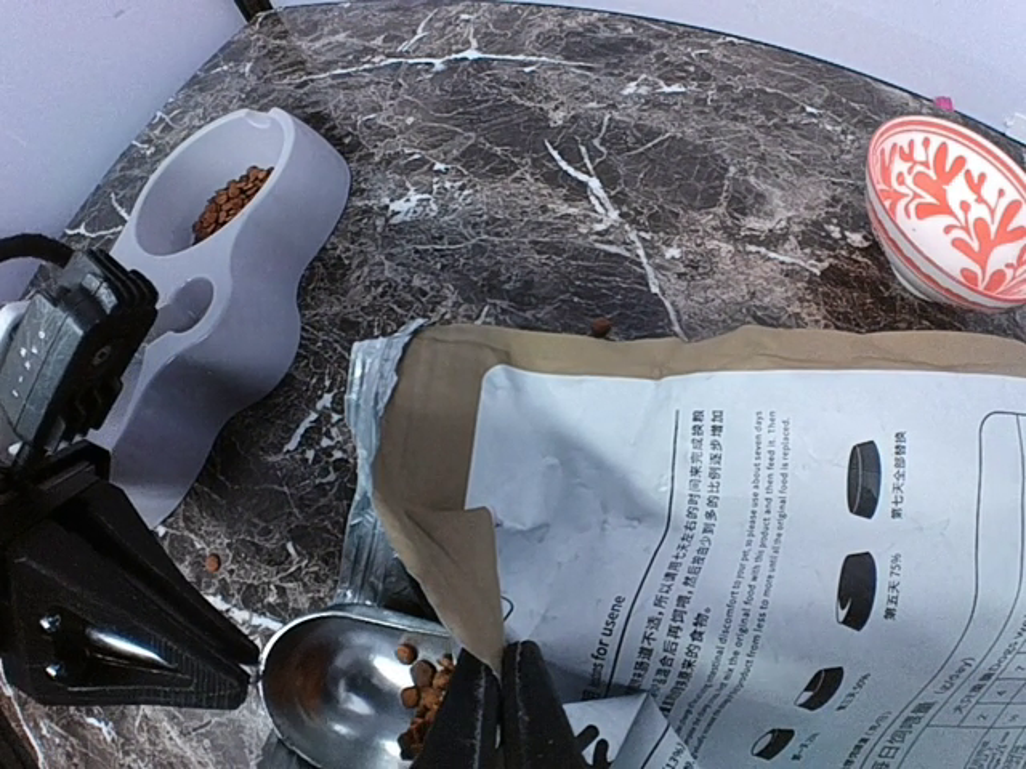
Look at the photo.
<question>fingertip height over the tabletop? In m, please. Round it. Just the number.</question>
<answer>0.13</answer>
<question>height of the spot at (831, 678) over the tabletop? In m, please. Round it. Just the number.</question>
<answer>0.11</answer>
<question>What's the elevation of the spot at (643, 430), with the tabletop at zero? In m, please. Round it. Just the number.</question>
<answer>0.10</answer>
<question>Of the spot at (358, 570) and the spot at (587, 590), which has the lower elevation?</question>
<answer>spot at (358, 570)</answer>
